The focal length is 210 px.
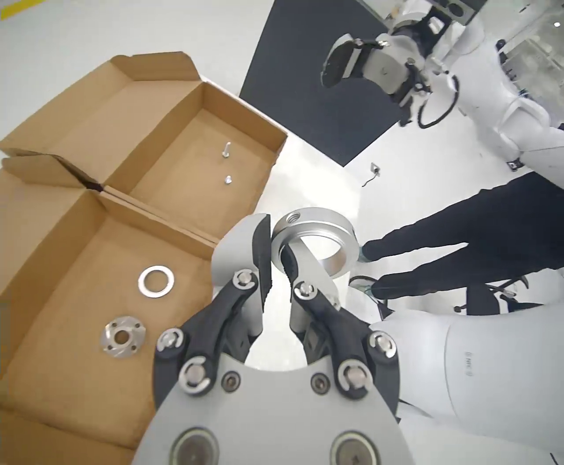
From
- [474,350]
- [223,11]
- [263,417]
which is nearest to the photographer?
[263,417]

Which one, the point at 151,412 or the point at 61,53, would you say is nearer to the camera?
the point at 151,412

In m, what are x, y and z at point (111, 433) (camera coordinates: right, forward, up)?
(-0.216, 0.252, -0.263)

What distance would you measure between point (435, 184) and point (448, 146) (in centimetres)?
134.4

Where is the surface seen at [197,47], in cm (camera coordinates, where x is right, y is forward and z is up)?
(-60.2, 156.5, 146.8)

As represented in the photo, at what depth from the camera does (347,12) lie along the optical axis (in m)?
0.705

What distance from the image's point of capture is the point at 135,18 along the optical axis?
54.97 inches

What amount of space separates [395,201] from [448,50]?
6.493 feet

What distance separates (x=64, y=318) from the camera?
0.272m

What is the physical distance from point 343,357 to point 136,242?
37.5cm

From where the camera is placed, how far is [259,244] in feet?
0.350

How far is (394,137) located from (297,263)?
306.7 centimetres

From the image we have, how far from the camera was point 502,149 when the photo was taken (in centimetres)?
41.6

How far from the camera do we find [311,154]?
601mm

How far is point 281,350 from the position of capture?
385 millimetres

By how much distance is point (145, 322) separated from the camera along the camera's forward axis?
312 millimetres

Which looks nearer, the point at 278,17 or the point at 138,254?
the point at 138,254

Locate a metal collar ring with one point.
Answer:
(328,217)
